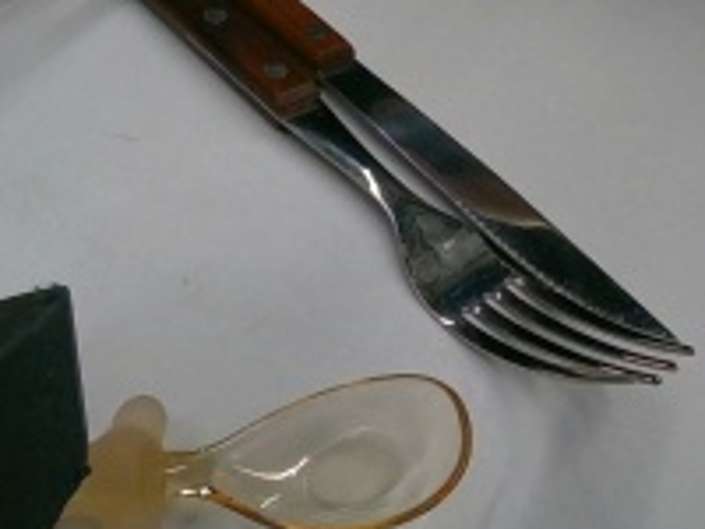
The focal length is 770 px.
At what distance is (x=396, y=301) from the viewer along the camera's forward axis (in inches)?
6.36

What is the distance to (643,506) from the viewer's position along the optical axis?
0.449ft

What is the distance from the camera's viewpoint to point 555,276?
0.16m

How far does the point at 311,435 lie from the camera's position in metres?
0.14

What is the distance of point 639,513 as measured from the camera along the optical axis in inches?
5.36

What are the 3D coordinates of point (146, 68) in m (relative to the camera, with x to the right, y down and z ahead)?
(-0.053, -0.051, 0.201)

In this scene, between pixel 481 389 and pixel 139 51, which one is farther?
pixel 139 51

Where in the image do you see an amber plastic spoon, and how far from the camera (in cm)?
(343,460), 13.7 cm

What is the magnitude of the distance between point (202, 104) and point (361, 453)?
10.1 cm

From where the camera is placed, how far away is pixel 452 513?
0.439 feet

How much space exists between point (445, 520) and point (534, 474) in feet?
0.06

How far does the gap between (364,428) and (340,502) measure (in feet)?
0.05

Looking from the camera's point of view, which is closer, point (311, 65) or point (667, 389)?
point (667, 389)

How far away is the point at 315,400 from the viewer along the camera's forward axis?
0.469ft

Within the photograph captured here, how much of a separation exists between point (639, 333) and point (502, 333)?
2.9 centimetres

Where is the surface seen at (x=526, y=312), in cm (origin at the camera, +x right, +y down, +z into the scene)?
(3.6, 1.0, 15.8)

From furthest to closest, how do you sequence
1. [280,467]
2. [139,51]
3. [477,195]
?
[139,51] → [477,195] → [280,467]

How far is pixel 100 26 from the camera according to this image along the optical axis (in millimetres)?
210
